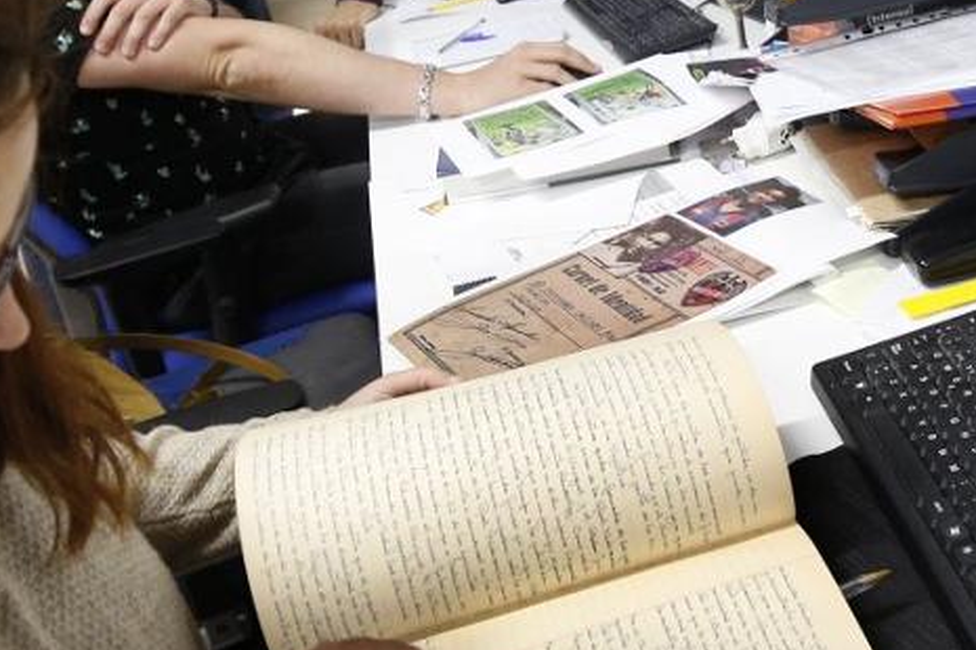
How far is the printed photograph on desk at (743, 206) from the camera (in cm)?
124.7
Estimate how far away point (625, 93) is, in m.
1.541
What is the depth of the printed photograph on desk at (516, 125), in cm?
151.1
